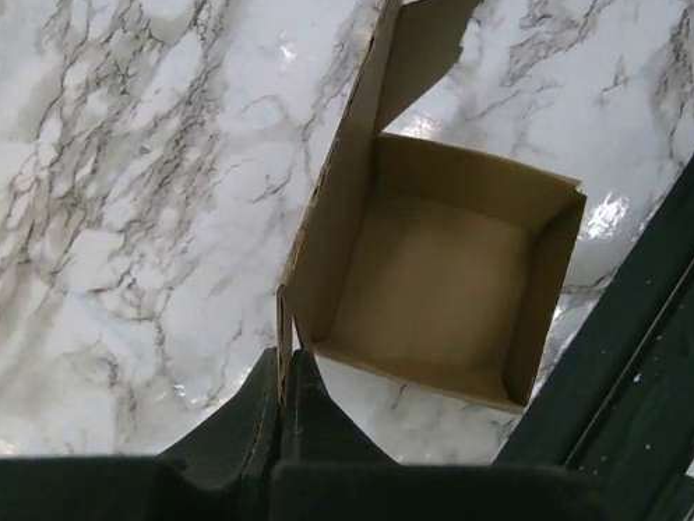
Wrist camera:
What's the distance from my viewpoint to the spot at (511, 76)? ~34.7 cm
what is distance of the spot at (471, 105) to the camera ~34.3 cm
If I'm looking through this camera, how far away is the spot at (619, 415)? ~30.4 cm
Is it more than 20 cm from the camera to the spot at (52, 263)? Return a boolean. True
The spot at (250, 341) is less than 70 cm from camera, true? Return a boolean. True
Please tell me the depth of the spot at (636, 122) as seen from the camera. ~34.0 cm
